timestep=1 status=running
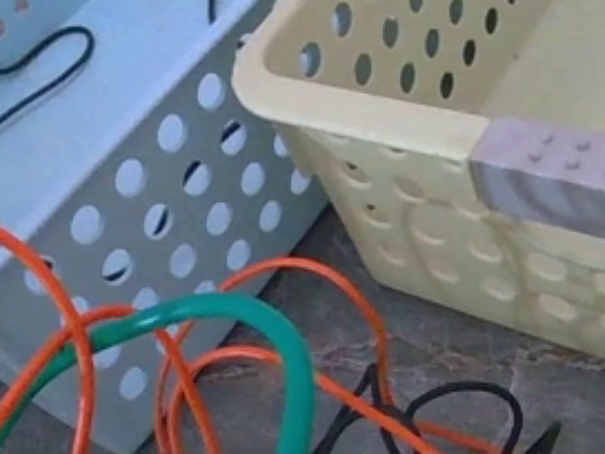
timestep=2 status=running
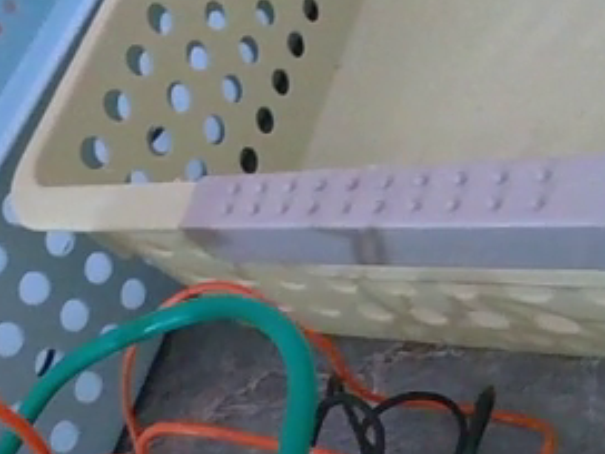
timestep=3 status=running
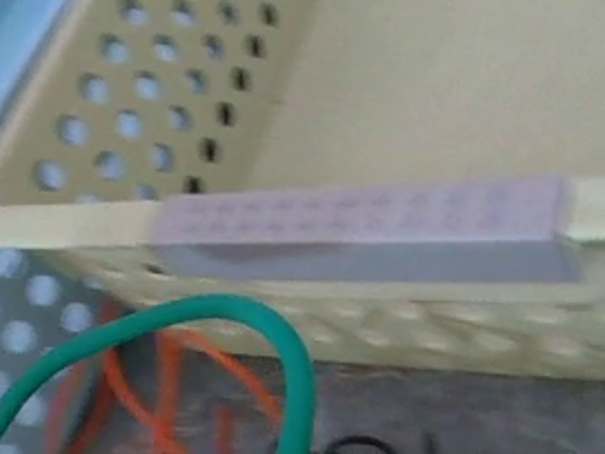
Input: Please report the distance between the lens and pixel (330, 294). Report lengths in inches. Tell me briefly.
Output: Looks like 7.1 inches.
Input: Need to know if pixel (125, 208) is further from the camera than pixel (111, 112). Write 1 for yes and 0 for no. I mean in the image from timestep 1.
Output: 0
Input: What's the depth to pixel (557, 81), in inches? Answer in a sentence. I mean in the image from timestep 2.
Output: It's roughly 9.2 inches from the lens.
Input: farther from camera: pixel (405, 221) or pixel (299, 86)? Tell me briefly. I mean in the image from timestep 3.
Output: Probably pixel (299, 86).
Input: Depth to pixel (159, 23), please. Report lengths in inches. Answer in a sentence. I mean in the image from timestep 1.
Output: Pixel (159, 23) sits about 14.6 inches away.
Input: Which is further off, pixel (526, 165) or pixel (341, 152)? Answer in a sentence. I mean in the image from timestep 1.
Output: I think pixel (341, 152).
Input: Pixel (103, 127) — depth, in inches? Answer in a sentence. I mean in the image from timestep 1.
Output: I'd estimate 13.1 inches.
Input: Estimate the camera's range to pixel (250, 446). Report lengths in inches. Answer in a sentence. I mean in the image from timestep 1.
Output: Its depth is about 8.8 inches.
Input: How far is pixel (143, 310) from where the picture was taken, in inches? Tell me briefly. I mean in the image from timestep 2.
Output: Approximately 10.0 inches.
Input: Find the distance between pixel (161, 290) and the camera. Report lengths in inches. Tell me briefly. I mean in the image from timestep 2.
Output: Maybe 10.3 inches.
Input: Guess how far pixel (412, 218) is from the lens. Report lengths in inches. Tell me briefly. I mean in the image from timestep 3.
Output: About 5.3 inches from the camera.
